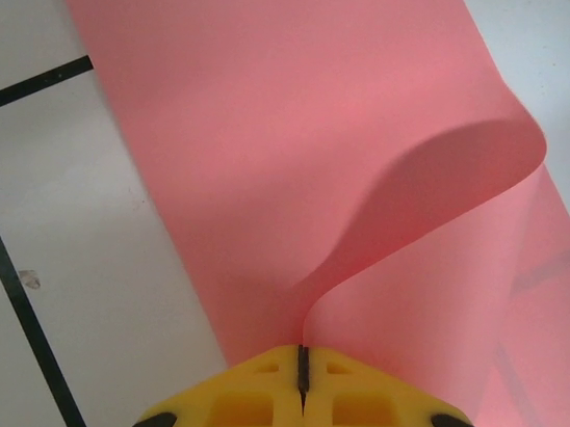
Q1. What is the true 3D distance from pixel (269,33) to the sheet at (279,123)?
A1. About 0.024 metres.

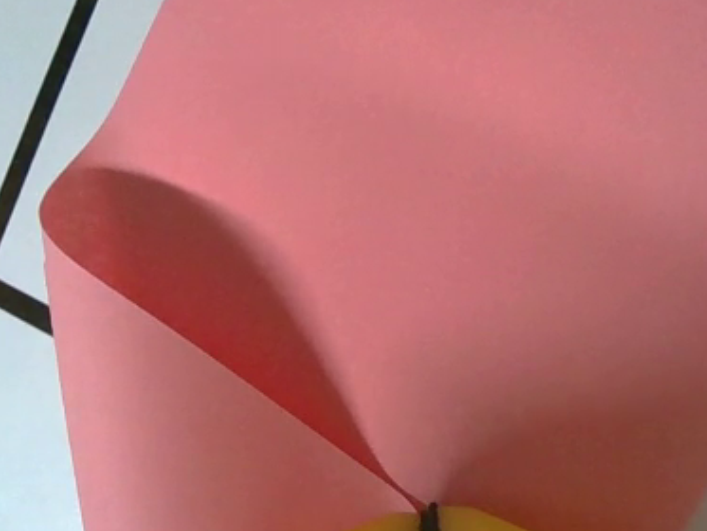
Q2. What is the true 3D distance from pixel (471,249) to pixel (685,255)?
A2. About 0.027 metres.

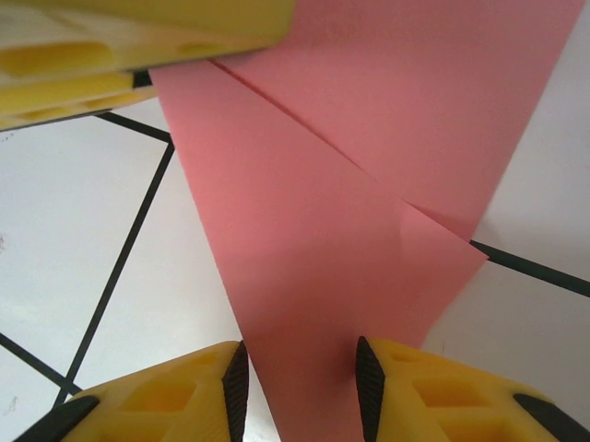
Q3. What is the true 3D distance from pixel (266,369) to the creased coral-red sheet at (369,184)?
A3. About 0.062 metres.

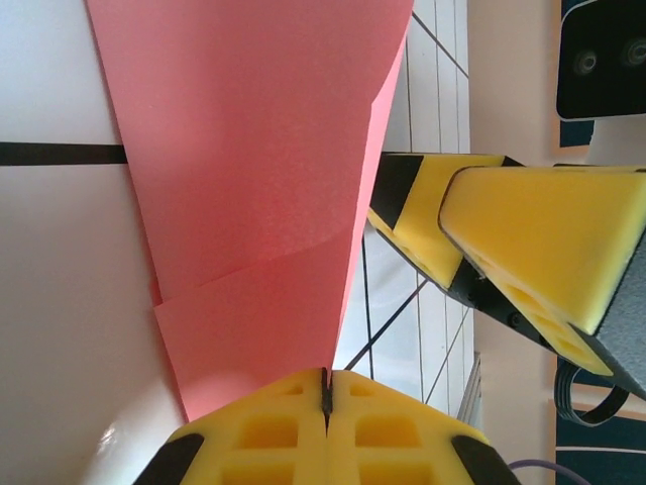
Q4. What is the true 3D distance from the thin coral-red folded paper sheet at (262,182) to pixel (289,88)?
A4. About 0.019 metres.

